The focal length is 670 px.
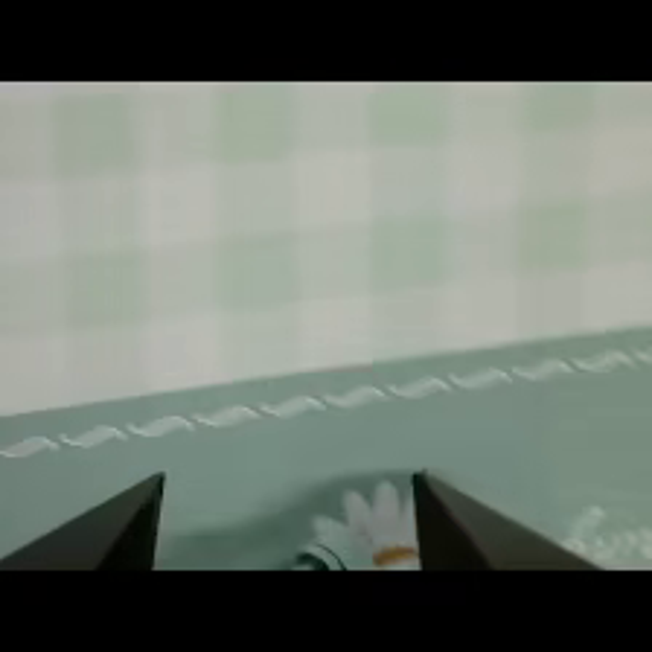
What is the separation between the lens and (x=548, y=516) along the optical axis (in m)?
0.404

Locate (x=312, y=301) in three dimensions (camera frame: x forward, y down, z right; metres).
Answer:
(0.376, -0.034, 0.017)

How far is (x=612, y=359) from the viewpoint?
1.314 ft

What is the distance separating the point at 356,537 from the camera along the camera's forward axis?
39.3 centimetres

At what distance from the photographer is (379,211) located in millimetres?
371

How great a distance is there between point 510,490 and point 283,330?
168 millimetres

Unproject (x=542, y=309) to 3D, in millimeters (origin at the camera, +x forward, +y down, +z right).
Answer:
(392, -31, 153)

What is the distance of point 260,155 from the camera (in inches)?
14.07

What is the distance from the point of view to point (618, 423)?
40.4 centimetres

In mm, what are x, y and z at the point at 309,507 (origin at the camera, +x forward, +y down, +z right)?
(390, 85, 16)

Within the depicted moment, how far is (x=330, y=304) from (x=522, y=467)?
0.153 metres

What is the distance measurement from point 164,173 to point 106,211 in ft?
0.121

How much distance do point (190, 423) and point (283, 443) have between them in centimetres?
5.5

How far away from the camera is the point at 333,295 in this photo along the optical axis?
14.83 inches

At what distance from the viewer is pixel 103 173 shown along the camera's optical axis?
35.1 centimetres

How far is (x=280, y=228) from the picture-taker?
36.7cm

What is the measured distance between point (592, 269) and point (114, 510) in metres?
0.333
